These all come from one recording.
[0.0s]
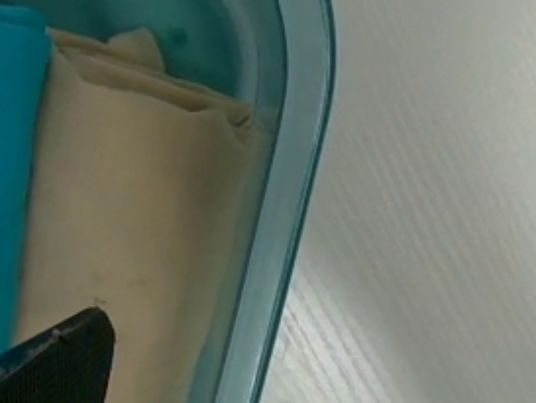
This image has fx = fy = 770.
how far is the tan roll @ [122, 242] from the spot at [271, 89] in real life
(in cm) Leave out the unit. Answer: 8.5
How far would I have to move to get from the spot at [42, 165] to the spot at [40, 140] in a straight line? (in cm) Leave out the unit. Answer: 0.8
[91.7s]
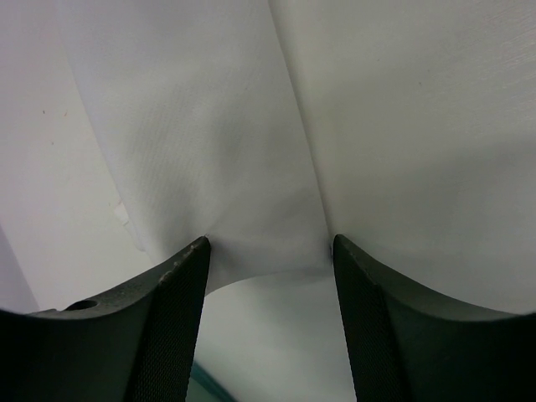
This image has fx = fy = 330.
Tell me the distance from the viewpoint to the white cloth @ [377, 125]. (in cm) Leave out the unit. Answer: 12.3
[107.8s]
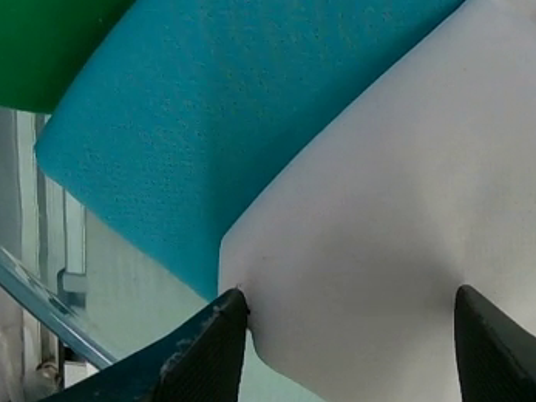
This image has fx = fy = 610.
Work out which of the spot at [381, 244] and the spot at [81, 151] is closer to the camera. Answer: spot at [381, 244]
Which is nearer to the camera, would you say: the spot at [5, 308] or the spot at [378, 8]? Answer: spot at [378, 8]
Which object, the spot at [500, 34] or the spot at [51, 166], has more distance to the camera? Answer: spot at [51, 166]
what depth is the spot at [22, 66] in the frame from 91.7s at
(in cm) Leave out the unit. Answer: 28.8
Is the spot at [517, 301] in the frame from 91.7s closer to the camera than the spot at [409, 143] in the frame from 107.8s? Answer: yes
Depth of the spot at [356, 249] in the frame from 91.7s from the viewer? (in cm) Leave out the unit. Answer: 12.6
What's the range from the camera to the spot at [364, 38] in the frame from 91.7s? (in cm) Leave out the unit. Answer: 11.6
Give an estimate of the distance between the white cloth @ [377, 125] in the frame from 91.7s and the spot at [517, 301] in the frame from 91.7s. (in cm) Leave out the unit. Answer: 7.9
